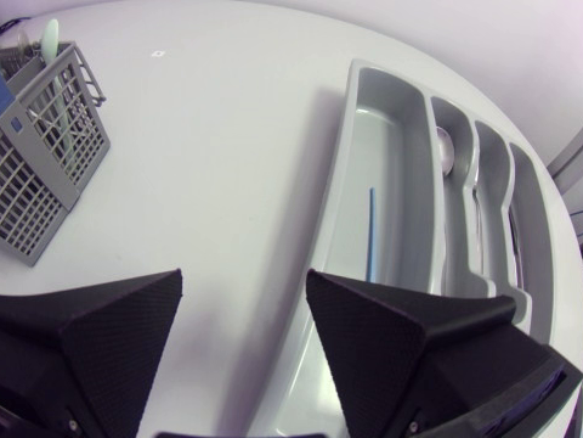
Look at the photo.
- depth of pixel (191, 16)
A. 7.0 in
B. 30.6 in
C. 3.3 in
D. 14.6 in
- D
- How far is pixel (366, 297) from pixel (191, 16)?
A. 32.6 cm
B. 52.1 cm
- B
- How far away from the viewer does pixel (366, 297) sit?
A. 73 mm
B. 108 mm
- A
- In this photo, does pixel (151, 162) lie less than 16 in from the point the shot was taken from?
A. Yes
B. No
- A
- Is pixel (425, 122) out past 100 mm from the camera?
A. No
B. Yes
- B
